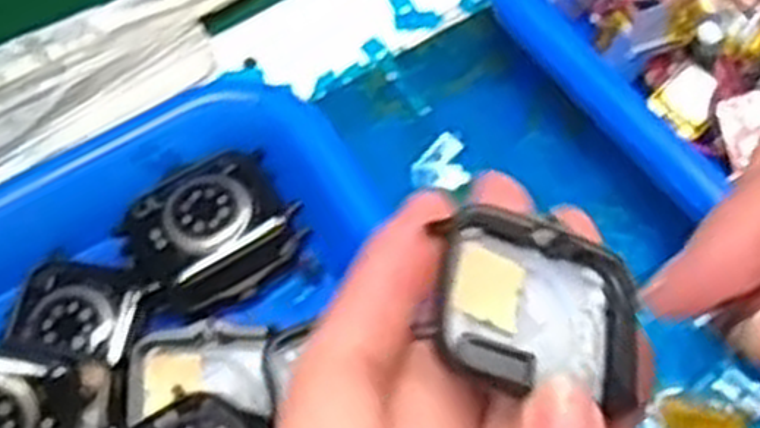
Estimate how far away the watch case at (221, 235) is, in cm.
33.9
